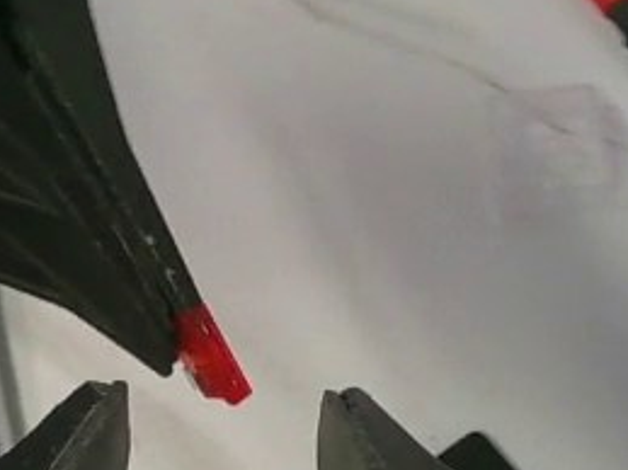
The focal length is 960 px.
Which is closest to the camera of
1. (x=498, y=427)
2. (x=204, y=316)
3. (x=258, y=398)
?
(x=204, y=316)

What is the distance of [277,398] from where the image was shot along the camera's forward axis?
1.348ft

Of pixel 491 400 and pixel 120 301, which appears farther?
pixel 491 400

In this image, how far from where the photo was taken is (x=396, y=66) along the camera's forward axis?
0.512 m

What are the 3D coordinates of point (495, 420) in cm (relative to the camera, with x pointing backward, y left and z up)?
(-38.6, -7.2, -7.5)

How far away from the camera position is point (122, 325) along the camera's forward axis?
0.605ft

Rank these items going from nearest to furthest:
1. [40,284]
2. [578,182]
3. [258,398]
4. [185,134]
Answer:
1. [40,284]
2. [258,398]
3. [578,182]
4. [185,134]

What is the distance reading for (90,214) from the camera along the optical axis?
17.5cm

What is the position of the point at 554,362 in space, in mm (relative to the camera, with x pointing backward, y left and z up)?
(-396, -97, -53)

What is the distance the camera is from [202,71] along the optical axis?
54.5 cm

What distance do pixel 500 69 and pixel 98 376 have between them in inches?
9.92

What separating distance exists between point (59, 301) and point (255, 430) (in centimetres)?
21.9

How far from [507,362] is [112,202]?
25.8 centimetres

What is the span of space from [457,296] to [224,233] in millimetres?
120

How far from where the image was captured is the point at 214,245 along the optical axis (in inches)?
18.42

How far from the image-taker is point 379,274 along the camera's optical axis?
0.438 m

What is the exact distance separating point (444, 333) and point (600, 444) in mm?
78

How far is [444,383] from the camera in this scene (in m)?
0.399

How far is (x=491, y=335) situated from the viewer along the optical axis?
40.8 centimetres

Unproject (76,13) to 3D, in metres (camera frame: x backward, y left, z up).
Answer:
(-0.182, 0.046, 0.042)

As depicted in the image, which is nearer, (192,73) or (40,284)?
(40,284)

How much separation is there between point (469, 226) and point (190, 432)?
157mm

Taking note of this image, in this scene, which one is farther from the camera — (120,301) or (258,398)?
(258,398)
